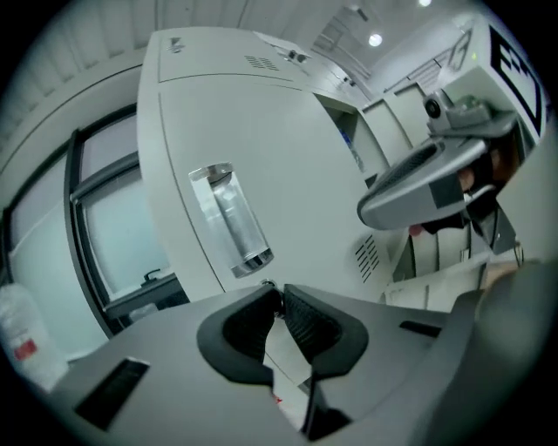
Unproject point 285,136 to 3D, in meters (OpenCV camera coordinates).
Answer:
(0.009, -0.118, 0.165)

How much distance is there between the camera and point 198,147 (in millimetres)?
113

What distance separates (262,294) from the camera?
92 mm

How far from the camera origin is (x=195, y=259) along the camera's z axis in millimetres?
101

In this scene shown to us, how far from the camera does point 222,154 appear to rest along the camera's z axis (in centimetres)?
12.4

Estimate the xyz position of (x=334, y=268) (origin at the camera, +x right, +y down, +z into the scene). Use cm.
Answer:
(7.5, 6.5, 16.6)

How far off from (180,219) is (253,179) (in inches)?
3.16

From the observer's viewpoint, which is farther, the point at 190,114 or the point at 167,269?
the point at 167,269

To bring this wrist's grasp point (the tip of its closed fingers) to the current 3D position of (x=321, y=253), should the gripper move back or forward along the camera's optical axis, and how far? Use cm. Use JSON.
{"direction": "forward", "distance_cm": 4.9}

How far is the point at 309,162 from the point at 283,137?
4.9 centimetres

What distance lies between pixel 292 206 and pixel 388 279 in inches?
11.48

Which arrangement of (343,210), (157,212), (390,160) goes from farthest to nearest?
(390,160) > (343,210) > (157,212)

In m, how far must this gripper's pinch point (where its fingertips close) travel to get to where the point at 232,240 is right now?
0.062

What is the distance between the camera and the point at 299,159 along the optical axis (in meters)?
0.167

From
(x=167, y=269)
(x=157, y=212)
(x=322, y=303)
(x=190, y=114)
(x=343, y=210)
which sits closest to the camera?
(x=322, y=303)

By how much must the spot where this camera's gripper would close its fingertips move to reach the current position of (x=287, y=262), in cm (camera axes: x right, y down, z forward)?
(0.1, -0.9, 2.8)

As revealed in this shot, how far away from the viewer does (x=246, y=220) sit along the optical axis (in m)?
0.125

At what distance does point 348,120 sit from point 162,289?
1215 mm

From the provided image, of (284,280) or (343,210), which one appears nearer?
(284,280)

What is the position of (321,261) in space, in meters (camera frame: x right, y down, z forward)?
(0.053, 0.051, 0.158)

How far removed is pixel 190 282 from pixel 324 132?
289 millimetres

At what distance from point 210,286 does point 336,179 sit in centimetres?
21.9

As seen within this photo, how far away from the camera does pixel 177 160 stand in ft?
0.338

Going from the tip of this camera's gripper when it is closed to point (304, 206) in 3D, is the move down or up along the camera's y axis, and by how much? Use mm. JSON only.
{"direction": "up", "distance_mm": 71}

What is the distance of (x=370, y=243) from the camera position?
0.707 ft

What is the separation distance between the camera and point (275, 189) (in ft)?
0.474

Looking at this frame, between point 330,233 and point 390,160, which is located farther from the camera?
point 390,160
